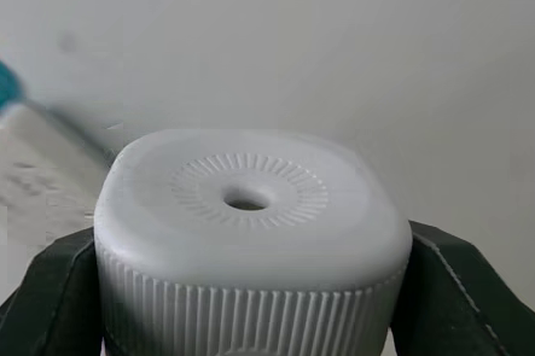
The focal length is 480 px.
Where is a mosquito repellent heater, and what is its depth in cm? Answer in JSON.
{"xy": [251, 272], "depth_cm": 6.8}
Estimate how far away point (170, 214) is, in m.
0.077
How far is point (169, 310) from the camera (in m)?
0.071
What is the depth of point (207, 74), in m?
0.218
